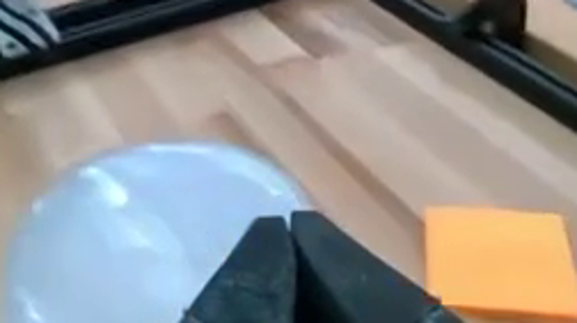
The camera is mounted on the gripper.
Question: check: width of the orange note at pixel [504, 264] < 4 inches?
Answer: Yes

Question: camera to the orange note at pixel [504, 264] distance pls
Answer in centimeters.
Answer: 40.0

